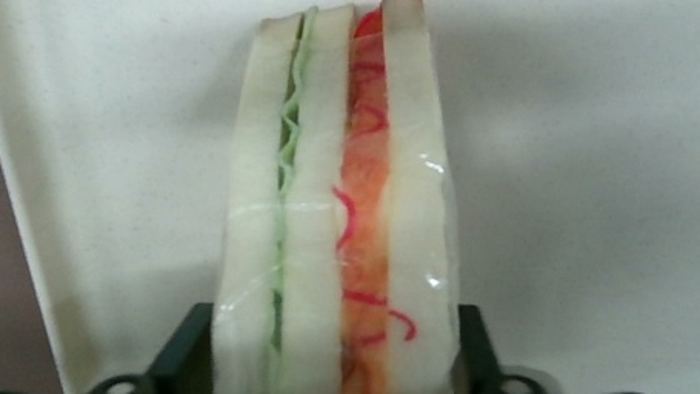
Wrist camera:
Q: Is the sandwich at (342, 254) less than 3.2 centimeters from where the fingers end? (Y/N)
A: N
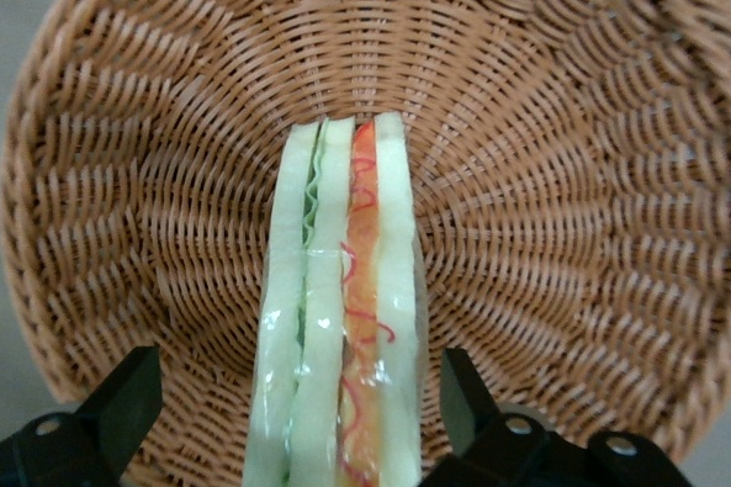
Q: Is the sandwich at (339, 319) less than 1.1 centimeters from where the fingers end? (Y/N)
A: N
